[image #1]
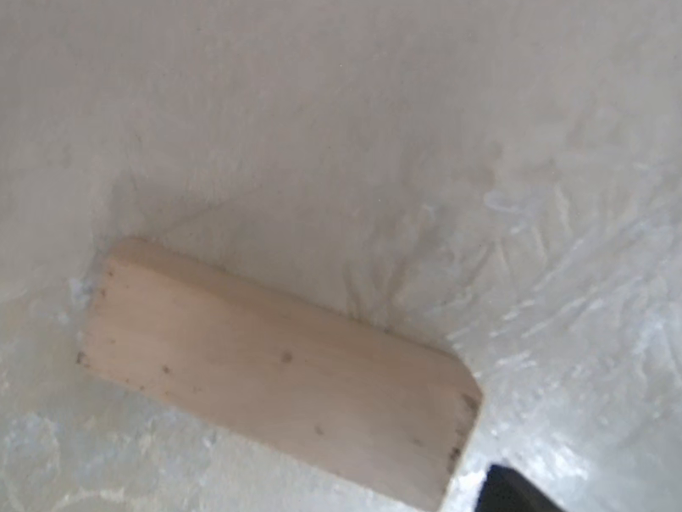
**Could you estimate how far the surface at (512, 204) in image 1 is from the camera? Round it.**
Around 12 cm.

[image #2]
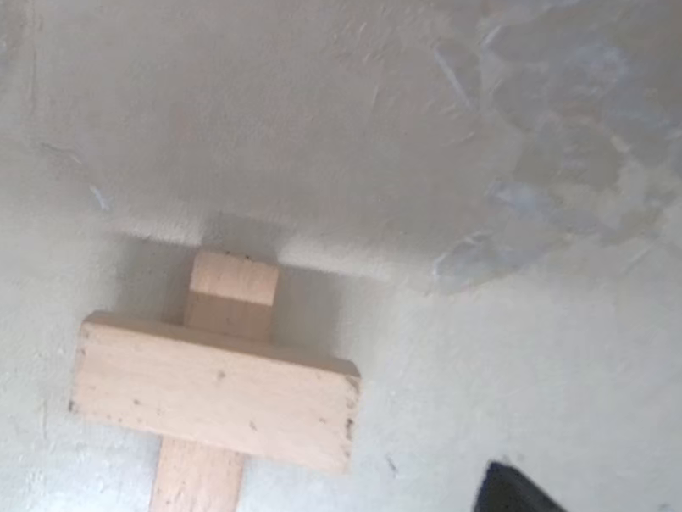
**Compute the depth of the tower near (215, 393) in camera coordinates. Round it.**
Around 15 cm.

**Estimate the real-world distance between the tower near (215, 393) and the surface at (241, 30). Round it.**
Around 10 cm.

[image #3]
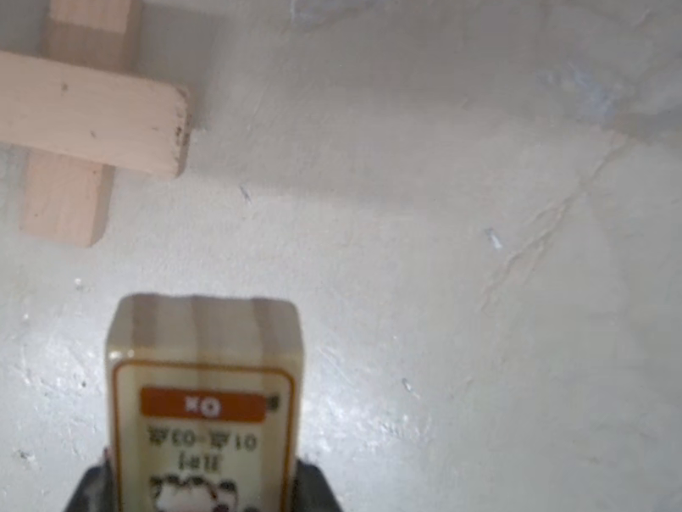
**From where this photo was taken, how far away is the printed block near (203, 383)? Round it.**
Around 8 cm.

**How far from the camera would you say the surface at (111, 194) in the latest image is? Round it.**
Around 18 cm.

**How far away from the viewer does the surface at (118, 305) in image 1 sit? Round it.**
Around 11 cm.

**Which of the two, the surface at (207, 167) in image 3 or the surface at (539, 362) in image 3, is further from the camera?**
The surface at (539, 362) in image 3.

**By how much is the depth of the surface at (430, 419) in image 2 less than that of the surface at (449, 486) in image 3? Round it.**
3 cm.

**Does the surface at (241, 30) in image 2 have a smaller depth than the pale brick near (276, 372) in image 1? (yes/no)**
No.

